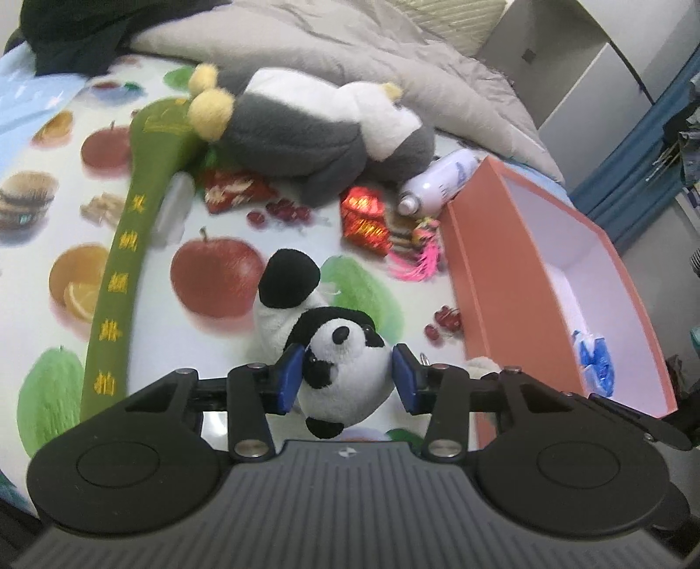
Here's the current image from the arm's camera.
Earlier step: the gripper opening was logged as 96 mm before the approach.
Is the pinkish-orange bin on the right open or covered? Open, with no lid on it
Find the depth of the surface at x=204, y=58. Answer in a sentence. Its depth is about 439 millimeters.
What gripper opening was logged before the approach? 96 mm
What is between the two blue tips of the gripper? The small black and white panda plush is between the blue tips.
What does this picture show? A black gripper with blue-tipped fingers is at a small black and white plush toy on a fruit-print surface, with another plush, a long green item, small red packets and an open bin around it.
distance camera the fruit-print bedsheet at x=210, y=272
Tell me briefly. Close to 263 millimeters.
